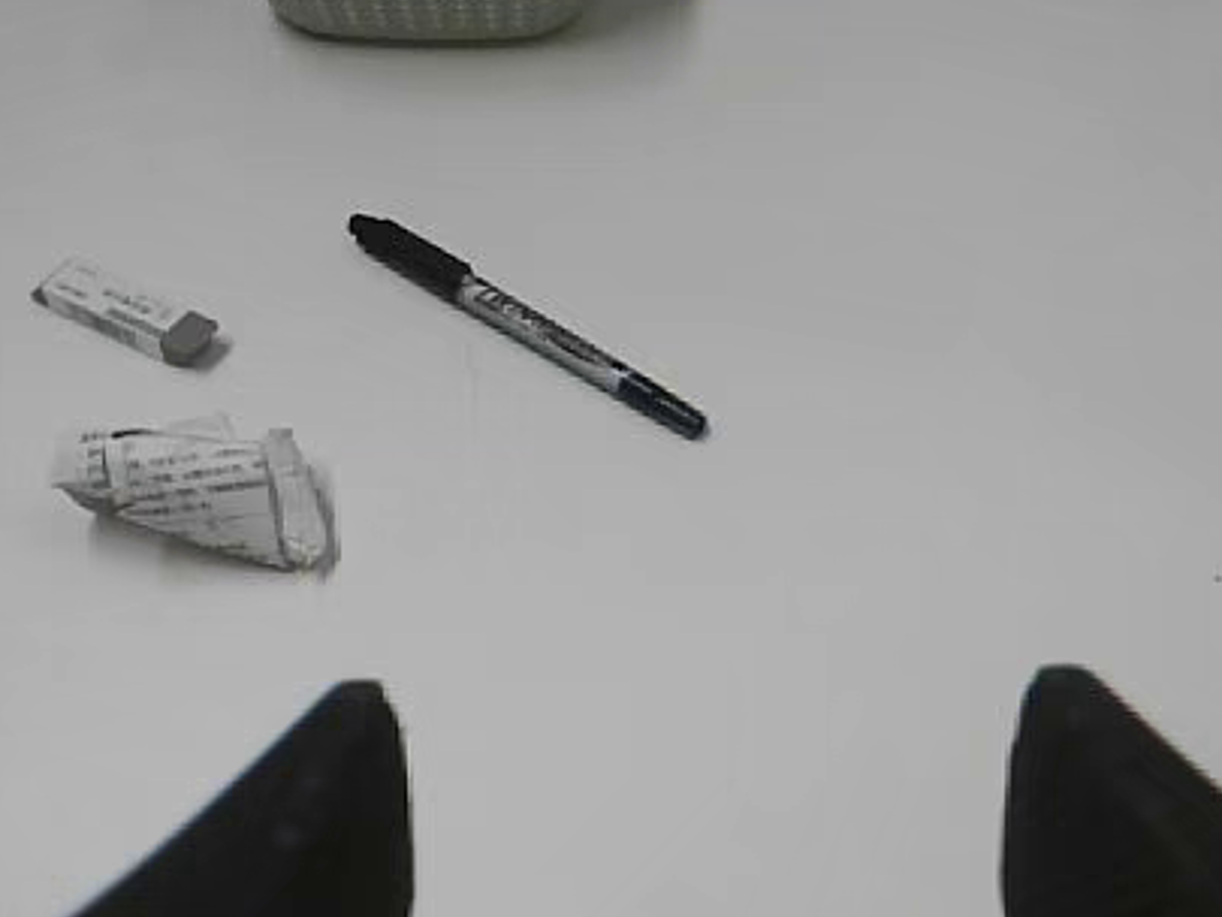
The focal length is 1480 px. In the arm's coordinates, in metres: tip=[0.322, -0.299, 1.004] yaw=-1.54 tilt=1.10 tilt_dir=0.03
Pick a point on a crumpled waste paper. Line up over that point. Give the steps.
Crumpled waste paper: at (200, 487)
Where the gripper would land: below the image
Gap right in the image ≈ -0.130 m
Gap up in the image ≈ 0.187 m
Image right, in the arm's axes = (cos(yaw), sin(yaw)) = (cos(-1.54), sin(-1.54)) = (0.031, -1.000)
Image up, in the arm's axes = (-sin(yaw), cos(yaw)) = (1.000, 0.031)
Move = gap right · image right + gap up · image up = -0.130 · (0.031, -1.000) + 0.187 · (1.000, 0.031) = (0.183, 0.136) m
Goal = tip + move = (0.322, -0.299) + (0.183, 0.136) = (0.505, -0.163) m
Distance to move = √(0.183² + 0.136²) = 0.228 m
Already lined up (within 0.02 m)? 0.228 ≥ 0.02, so no
